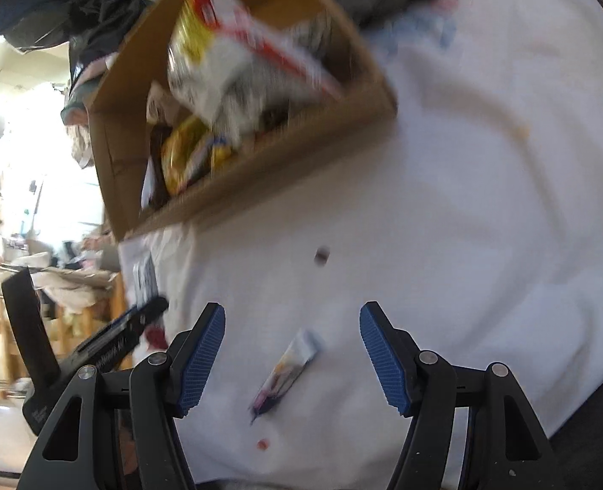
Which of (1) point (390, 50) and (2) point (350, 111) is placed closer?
(2) point (350, 111)

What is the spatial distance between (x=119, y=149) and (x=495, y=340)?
395mm

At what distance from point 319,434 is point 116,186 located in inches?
12.35

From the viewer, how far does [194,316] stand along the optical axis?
0.865 feet

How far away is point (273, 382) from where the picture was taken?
19.1 cm

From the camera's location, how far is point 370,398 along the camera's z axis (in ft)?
0.485

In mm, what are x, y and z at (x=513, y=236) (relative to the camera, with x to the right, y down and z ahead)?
(123, -4, 115)

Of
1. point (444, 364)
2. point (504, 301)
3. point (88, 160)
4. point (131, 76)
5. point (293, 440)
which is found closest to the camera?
point (444, 364)

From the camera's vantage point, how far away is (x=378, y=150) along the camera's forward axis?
0.174m

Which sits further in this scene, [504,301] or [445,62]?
[445,62]

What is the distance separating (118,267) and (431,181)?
1770mm

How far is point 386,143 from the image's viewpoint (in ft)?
0.560

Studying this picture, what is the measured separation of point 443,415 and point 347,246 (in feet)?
0.448

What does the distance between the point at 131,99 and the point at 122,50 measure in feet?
0.309

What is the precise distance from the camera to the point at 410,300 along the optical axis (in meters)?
0.149

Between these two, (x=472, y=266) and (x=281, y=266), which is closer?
(x=472, y=266)

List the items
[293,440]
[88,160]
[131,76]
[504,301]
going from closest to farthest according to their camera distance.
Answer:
[504,301], [293,440], [131,76], [88,160]

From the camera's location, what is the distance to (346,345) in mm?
167

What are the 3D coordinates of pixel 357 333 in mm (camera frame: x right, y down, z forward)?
(37, 59, 165)

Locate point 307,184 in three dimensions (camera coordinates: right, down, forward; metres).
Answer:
(0.005, -0.048, 0.204)

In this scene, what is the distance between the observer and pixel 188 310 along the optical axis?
0.272 metres

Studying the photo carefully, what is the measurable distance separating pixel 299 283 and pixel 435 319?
0.102 metres

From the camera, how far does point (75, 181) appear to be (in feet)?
6.234
